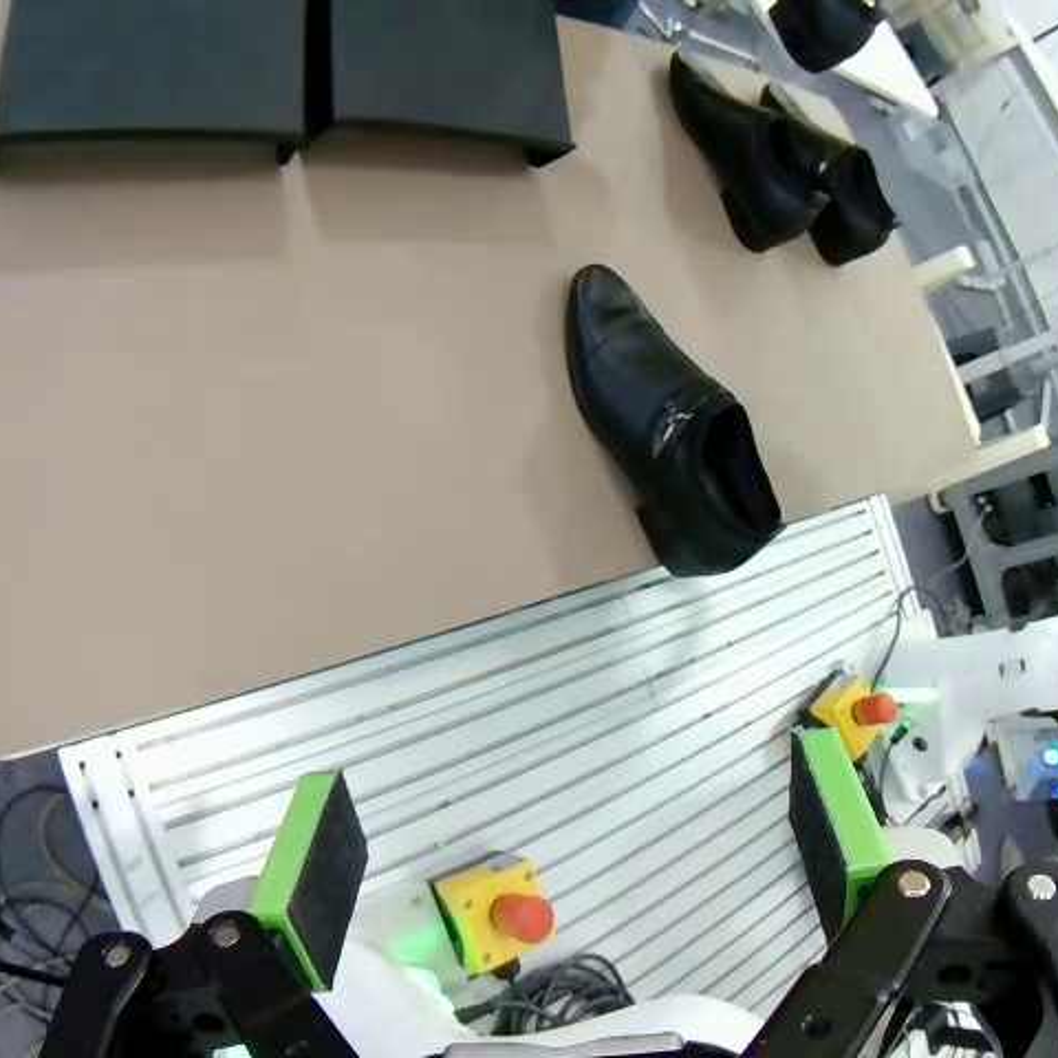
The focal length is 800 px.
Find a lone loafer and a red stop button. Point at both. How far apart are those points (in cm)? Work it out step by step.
Lone loafer: at (673, 419), depth ≈ 58.4 cm
Red stop button: at (514, 915), depth ≈ 55.3 cm
Difference in the image plane ≈ 38.8 cm
Depth difference = 58.4 - 55.3 = 3.1 cm
Straight-line distance = √(difference in the image plane² + depth difference²) = √(38.8² + 3.1²) = 38.9 cm
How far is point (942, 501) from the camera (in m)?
2.63
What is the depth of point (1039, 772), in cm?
251.0
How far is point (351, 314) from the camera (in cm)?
53.3
